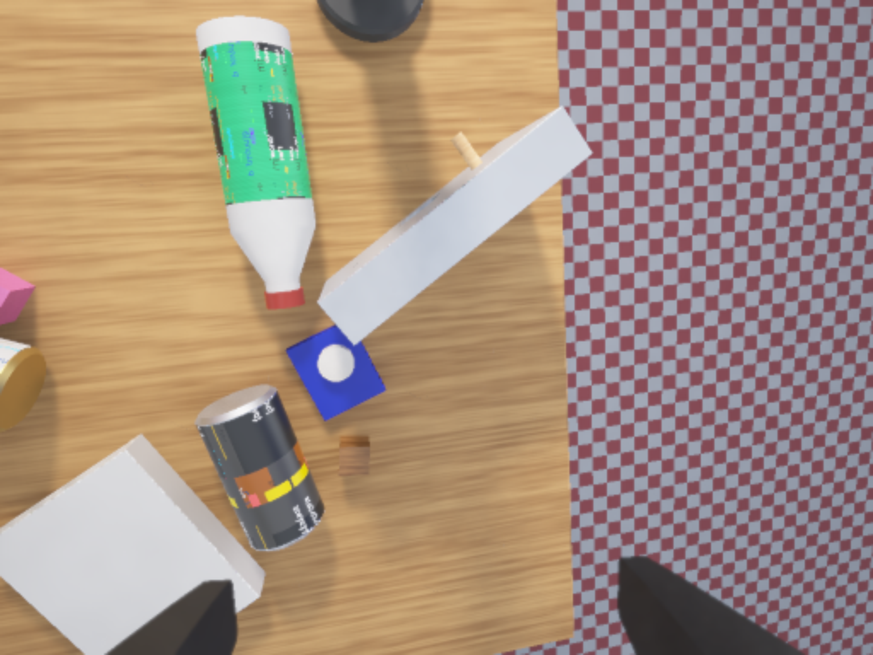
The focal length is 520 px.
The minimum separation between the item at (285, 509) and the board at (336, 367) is 2.2 cm.
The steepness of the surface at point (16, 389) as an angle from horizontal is 90 degrees.
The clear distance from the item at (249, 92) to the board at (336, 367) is 3.3 cm.
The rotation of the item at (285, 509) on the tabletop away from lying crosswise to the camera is 72 degrees.
